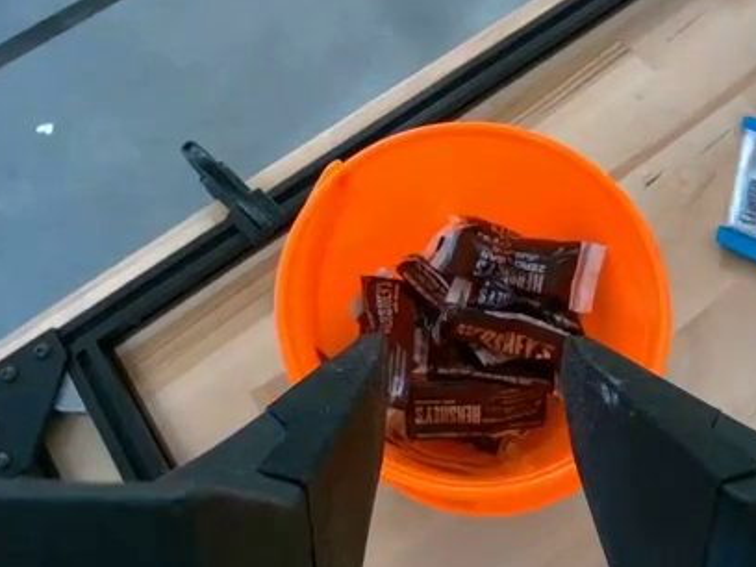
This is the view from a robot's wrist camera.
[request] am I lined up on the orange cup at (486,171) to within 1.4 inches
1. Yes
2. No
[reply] 1
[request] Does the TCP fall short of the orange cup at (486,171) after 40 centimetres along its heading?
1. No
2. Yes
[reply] 1
